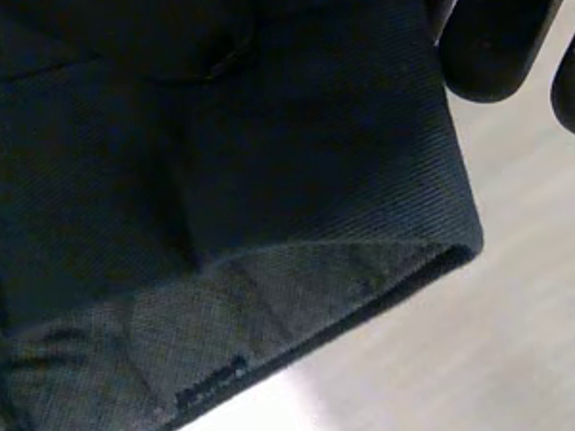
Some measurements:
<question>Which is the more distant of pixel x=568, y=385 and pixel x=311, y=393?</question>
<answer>pixel x=311, y=393</answer>
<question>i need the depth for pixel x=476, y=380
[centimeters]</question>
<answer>around 54 cm</answer>
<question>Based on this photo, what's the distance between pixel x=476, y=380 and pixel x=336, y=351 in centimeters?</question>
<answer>around 11 cm</answer>
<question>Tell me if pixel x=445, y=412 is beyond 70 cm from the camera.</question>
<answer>no</answer>
